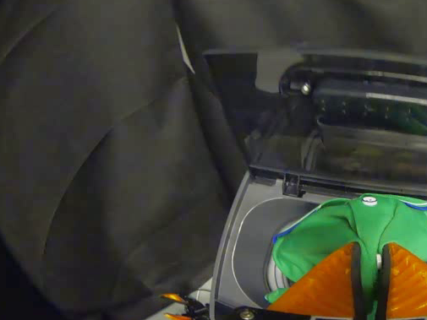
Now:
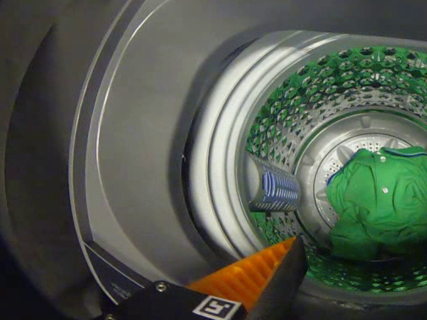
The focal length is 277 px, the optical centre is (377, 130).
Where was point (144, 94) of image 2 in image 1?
[254, 233]
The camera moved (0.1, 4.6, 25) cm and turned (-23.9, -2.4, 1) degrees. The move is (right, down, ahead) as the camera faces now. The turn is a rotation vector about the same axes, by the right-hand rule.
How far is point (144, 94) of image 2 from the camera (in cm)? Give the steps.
In image 1: (254, 233)
Lens distortion: too large to triangulate
Depth by eye ≈ 13.6 cm
